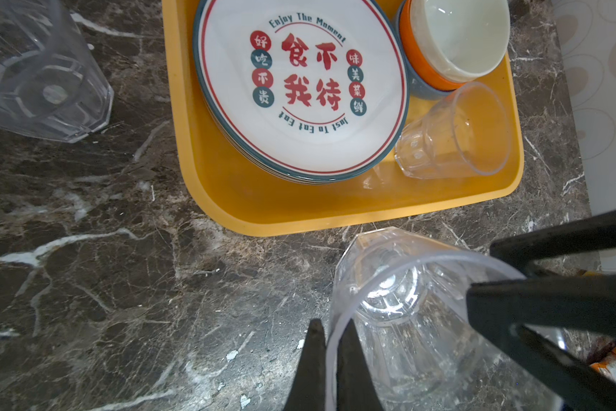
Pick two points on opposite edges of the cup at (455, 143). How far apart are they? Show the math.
Real size ≈ 7.4 cm
Edges: (432, 106), (476, 175)
Size in pixels = √((476 - 432)² + (175 - 106)²) = 82 px
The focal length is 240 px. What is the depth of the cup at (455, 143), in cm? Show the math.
Depth = focal length · real size / size in pixels = 240 · 7.4 / 82 = 21.7 cm
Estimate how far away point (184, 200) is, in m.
0.209
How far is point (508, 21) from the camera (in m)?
0.260
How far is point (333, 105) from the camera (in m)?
0.239
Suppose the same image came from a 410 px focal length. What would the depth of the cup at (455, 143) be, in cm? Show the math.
Depth = focal length · real size / size in pixels = 410 · 7.4 / 82 = 37.0 cm
